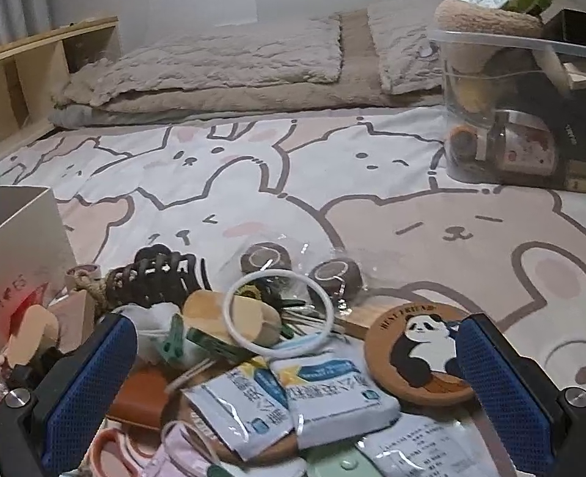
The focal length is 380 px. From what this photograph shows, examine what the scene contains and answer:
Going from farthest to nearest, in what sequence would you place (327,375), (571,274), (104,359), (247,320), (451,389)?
(571,274)
(247,320)
(327,375)
(451,389)
(104,359)

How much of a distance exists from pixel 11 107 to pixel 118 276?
3.869 ft

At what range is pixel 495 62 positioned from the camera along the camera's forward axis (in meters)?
0.384

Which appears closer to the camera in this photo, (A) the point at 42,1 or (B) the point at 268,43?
(B) the point at 268,43

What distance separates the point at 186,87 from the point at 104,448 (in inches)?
32.36

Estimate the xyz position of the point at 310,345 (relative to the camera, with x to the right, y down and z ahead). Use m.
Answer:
(0.012, 0.074, 0.254)

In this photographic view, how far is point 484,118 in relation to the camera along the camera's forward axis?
1.444 ft

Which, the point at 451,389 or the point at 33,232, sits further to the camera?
the point at 33,232

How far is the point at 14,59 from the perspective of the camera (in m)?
0.936

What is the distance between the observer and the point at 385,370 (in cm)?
22.9

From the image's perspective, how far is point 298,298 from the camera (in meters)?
0.310

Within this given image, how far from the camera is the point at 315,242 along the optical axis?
40.9 cm

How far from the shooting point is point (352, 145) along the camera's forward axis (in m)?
0.607

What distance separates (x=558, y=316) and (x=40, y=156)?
101.4 centimetres

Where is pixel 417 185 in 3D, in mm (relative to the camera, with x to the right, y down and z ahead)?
(167, -69, 484)

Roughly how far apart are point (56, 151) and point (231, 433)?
2.762 feet

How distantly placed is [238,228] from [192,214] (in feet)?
0.278

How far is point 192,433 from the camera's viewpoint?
21.0cm

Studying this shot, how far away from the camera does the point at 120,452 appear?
0.214 metres

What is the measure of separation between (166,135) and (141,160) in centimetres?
10.0

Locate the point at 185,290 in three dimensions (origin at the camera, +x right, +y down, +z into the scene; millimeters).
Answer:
(-93, 46, 317)

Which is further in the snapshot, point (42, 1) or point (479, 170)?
point (42, 1)

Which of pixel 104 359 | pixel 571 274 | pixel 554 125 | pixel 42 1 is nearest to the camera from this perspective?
pixel 104 359
